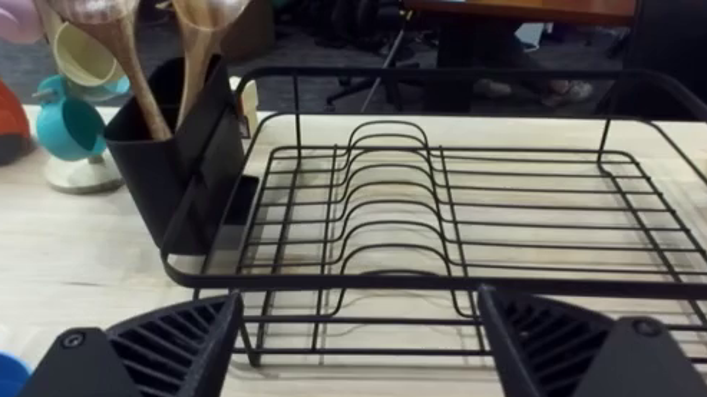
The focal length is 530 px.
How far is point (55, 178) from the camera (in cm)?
52.2
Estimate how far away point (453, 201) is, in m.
0.500
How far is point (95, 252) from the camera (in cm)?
44.6
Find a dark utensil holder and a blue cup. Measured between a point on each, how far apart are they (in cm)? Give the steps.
Dark utensil holder: pixel (201, 156), depth ≈ 37.3 cm
Blue cup: pixel (68, 123), depth ≈ 46.4 cm
Gap in the image plane ≈ 15.2 cm
Depth gap = 46.4 - 37.3 = 9.1 cm
Total distance = √(gap in the image plane² + depth gap²) = √(15.2² + 9.1²) = 17.7 cm
